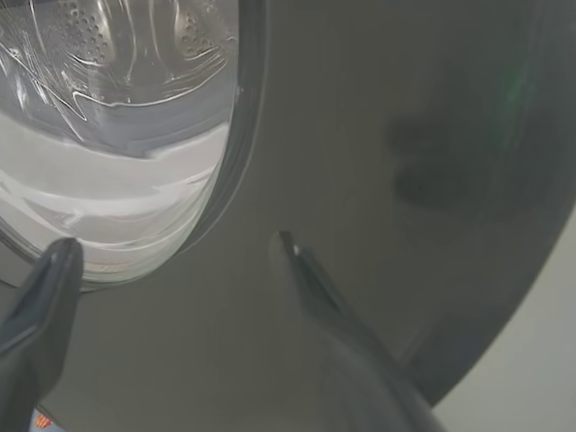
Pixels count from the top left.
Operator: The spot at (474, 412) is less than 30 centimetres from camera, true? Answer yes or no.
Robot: No
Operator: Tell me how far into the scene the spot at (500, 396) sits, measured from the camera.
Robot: Approximately 74.4 centimetres.
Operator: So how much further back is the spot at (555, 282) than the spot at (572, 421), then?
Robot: by 26.2 centimetres
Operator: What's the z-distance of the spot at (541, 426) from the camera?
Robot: 72.4 centimetres from the camera.
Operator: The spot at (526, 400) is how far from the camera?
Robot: Depth: 75.3 centimetres.
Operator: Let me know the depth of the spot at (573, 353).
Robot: Looks like 86.2 centimetres.
